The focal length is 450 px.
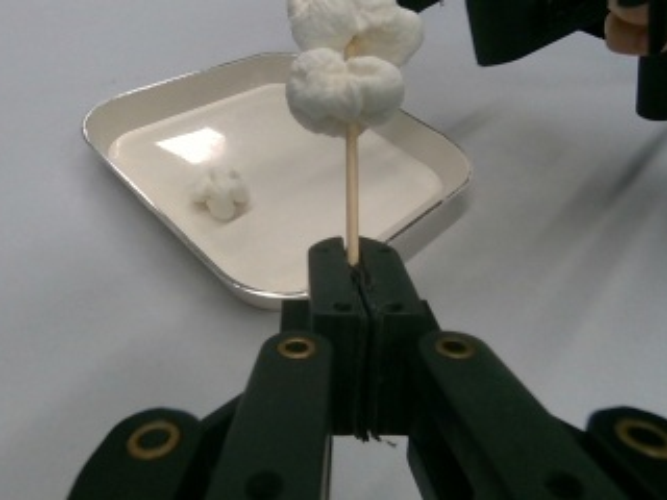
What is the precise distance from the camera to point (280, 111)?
0.871 ft

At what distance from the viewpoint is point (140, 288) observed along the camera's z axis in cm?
16.8

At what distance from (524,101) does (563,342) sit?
0.694 ft

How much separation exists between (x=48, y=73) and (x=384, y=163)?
20.4 cm

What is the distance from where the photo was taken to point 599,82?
38.4 centimetres

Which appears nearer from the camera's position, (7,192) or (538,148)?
(7,192)

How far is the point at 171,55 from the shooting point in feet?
0.96

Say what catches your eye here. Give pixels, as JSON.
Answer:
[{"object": "skewer", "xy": [353, 196]}]

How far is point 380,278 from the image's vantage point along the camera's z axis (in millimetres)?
90

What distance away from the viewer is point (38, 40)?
0.28 m

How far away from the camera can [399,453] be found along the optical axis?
0.15 metres

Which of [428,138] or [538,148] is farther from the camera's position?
[538,148]

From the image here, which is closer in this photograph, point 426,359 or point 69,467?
point 426,359

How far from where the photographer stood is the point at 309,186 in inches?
8.83

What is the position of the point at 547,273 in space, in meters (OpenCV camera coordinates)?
(0.098, 0.011, 0.216)

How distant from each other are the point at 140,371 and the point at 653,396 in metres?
0.19

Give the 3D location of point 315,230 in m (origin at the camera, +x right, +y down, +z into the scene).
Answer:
(-0.008, -0.009, 0.204)
